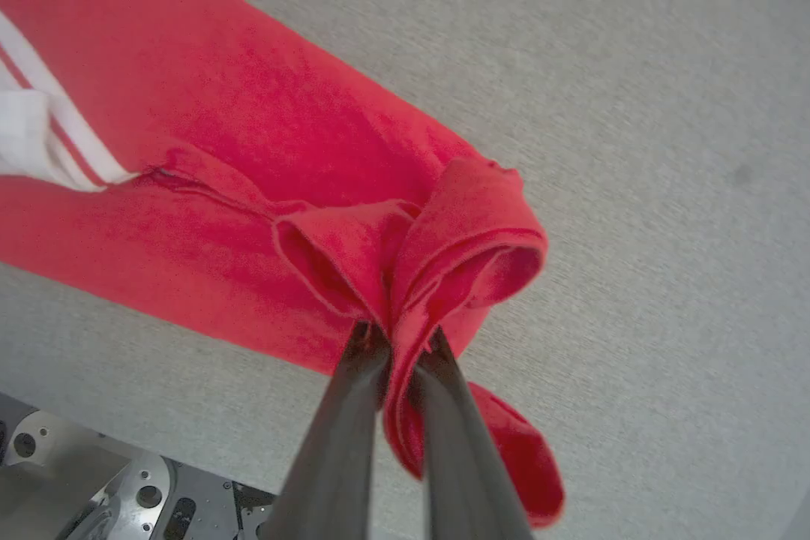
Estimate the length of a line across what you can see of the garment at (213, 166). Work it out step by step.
True span ≈ 14.9 cm
Edges: (143, 311), (282, 25)
Span in the image = √((282 - 143)² + (311 - 25)²) = 318 px
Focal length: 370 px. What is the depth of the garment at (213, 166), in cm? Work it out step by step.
Distance = focal length · true span / span in the image = 370 · 14.9 / 318 = 17.3 cm
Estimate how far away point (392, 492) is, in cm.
19.7
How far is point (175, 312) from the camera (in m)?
0.178
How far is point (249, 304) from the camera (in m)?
0.177
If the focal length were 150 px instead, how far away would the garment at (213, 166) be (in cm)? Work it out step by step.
Distance = focal length · true span / span in the image = 150 · 14.9 / 318 = 7.0 cm
